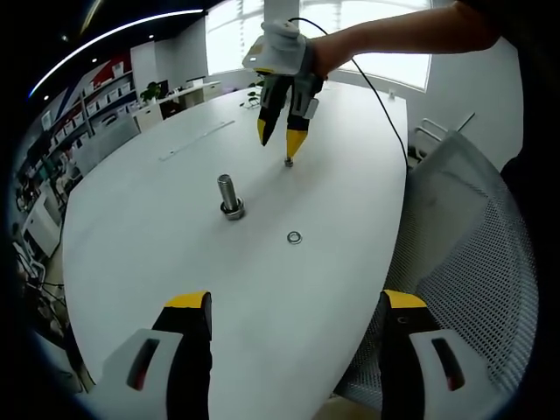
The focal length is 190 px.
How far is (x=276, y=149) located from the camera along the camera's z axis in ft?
1.354

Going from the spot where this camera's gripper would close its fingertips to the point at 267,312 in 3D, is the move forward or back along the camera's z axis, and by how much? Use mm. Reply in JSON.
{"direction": "forward", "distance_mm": 57}

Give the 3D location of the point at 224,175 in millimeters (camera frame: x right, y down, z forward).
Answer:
(-85, -51, 227)

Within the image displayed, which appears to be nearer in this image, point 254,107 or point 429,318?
point 429,318

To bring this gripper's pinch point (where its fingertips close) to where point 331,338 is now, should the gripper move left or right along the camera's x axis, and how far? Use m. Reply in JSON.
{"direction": "right", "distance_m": 0.037}

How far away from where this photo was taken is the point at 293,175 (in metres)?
0.337

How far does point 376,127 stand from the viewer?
56.2 cm

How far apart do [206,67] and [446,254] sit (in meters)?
4.173

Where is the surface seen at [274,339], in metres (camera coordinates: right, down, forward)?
(-0.015, 0.123, 0.152)

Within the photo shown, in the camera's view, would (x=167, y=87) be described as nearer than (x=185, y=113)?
No

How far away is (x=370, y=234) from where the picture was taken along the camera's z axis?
24.1 cm

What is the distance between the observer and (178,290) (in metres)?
0.182

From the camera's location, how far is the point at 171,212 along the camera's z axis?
0.276 m

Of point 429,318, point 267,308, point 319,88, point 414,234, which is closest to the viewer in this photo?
point 429,318

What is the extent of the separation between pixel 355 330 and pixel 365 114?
80.9cm

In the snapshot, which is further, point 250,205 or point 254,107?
point 254,107

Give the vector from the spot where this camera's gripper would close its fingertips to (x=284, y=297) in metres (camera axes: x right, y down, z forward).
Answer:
(-0.009, 0.030, 0.069)

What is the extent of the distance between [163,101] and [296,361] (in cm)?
307.1

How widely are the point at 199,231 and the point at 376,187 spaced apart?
0.309 metres

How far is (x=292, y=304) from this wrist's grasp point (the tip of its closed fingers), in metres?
0.073

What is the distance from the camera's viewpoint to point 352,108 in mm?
723

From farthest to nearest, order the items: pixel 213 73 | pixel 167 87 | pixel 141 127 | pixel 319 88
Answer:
pixel 213 73 → pixel 167 87 → pixel 141 127 → pixel 319 88

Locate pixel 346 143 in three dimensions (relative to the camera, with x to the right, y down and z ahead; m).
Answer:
(0.148, -0.186, 0.442)

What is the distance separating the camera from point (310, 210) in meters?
0.275

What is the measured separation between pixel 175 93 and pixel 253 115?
2.808 m

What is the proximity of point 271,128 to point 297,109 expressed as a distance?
68 mm

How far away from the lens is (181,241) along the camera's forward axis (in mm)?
234
